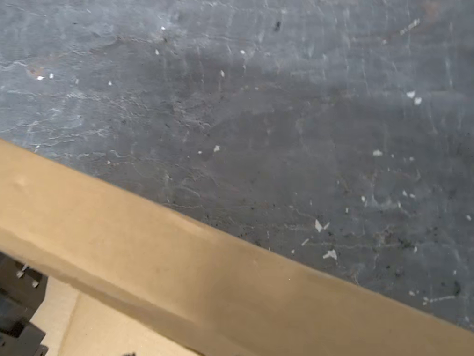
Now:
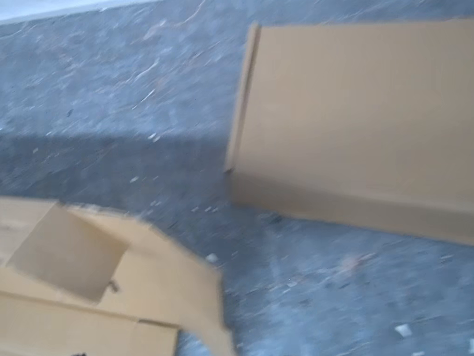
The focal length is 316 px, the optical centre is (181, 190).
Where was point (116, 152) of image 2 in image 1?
[351, 106]
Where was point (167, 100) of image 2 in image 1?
[441, 42]
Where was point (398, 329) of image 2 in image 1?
out of view
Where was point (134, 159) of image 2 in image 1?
[380, 124]
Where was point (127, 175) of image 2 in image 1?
[367, 144]
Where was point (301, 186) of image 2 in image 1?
out of view
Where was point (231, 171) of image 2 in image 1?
out of view
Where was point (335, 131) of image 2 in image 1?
out of view
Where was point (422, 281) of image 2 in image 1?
out of view
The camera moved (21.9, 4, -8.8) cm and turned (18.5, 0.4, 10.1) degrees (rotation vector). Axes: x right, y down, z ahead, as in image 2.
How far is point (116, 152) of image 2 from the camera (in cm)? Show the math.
Match in image 1: (351, 106)
Lens distortion: small
Corrected for the turn = (351, 106) rotated by (-18.5, -0.4, -10.1) degrees = (333, 183)
Parallax in x = 333 − 116 = 217 px
Pixels from centre = 333 − 181 = 152 px
Depth = (focal length × move right − pixels from centre × move ahead) ÷ parallax = (316 × 21.9 − 152 × (-8.8)) ÷ 217 = (6920.4 − (-1337.6)) ÷ 217 = 8258 ÷ 217 = 38.1 cm
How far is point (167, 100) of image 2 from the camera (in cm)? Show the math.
Match in image 1: (441, 42)
Lens distortion: small, but non-square pixels can throw off triangulation
Depth ≈ 38.3 cm
